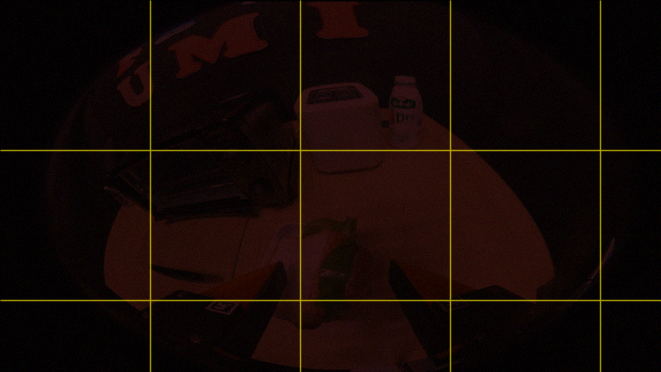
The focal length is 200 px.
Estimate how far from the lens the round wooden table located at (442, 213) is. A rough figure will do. Roughly 248 millimetres.
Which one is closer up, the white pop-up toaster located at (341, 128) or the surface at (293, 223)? The nearer one is the surface at (293, 223).
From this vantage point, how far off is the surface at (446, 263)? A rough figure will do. It's roughly 199 millimetres from the lens.
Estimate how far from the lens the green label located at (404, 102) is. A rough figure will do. 292 millimetres, roughly.
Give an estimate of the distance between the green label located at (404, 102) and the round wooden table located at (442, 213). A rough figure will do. Somewhere around 211 millimetres.
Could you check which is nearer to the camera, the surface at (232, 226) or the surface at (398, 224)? It looks like the surface at (398, 224) is nearer.
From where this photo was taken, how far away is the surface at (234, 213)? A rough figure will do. It's 283 millimetres away.
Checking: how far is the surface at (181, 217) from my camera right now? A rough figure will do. Roughly 306 millimetres from the viewpoint.
